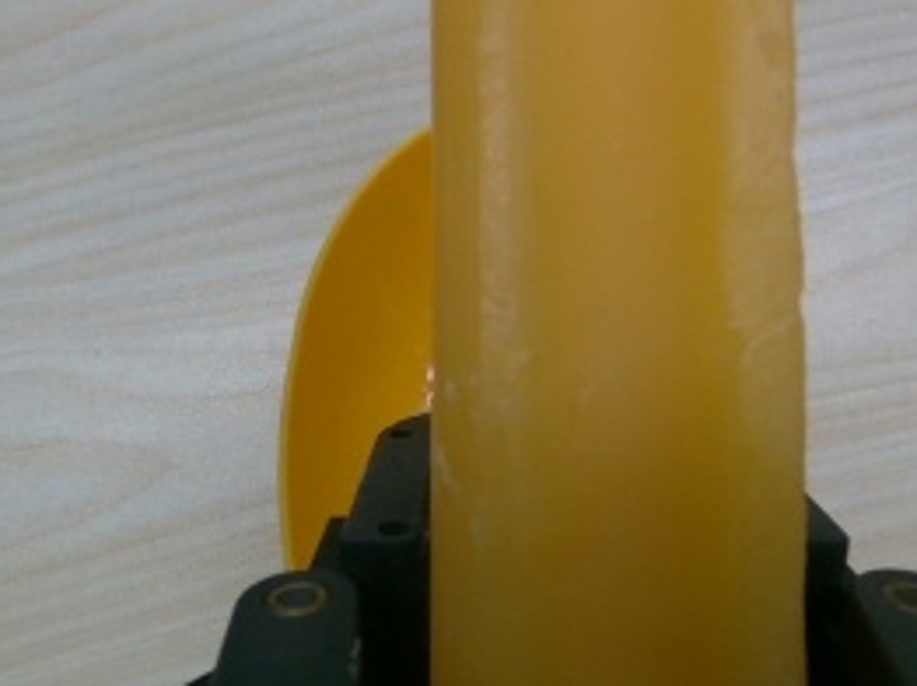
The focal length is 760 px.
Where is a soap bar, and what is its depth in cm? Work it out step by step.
Position in the image: (617, 645)
Edges: (435, 420), (803, 420)
Size in pixels = 803 - 435 = 368 px
Real size: about 3.3 cm
Depth = focal length * real size / size in pixels = 760 * 3.3 / 368 = 6.8 cm
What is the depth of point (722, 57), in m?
0.065
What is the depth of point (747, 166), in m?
0.066
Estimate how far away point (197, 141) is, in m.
0.188
